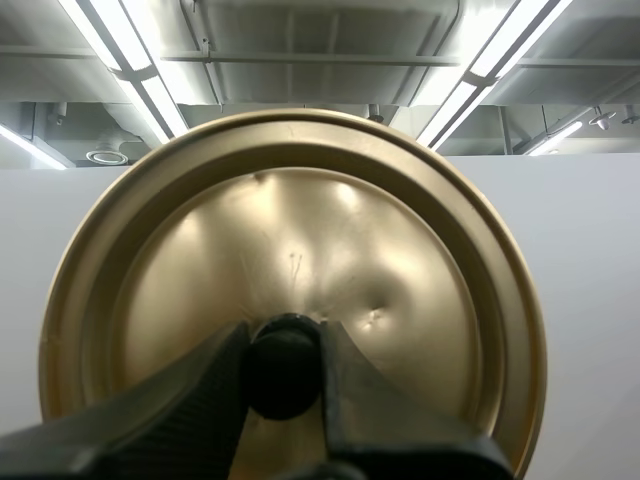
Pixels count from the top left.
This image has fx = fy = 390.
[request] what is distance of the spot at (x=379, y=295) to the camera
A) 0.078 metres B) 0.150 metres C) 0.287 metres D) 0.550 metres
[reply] B)
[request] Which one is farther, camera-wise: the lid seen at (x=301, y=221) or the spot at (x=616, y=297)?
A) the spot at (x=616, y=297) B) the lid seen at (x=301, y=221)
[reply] A)
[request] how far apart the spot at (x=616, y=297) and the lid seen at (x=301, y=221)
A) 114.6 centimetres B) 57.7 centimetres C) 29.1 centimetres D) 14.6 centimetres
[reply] B)
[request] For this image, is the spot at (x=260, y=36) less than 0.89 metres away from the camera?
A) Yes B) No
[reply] B)
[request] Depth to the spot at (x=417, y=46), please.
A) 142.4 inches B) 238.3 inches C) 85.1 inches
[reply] C)
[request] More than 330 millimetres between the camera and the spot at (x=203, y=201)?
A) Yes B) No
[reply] B)
